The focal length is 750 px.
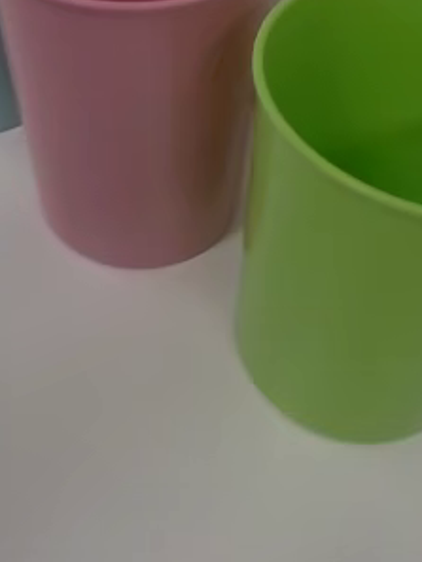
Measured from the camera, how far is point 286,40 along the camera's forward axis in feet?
1.150

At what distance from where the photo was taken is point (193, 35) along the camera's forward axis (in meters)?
0.360

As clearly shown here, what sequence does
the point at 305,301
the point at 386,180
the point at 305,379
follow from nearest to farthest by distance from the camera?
1. the point at 305,301
2. the point at 305,379
3. the point at 386,180

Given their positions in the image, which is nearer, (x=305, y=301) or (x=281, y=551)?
(x=305, y=301)

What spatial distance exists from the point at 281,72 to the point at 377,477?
9.25 inches

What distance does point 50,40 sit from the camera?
0.365 meters

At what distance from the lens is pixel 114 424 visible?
17.64 inches

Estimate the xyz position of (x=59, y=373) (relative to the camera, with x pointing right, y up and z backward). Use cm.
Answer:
(-9.2, -5.5, -46.3)

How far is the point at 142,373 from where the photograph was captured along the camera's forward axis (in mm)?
466

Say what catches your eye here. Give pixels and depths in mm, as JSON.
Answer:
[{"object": "pink bin", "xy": [129, 59], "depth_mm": 365}, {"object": "green bin", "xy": [413, 210], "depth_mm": 265}]

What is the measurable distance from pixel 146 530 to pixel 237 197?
0.223 meters

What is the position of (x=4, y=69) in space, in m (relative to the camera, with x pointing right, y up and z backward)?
(-0.153, 0.157, -0.535)

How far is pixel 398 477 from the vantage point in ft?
1.442

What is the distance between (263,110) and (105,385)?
227 millimetres

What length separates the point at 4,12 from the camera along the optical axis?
14.55 inches

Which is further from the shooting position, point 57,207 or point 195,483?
point 57,207

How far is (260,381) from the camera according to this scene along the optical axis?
0.455 m

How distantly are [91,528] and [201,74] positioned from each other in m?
0.249
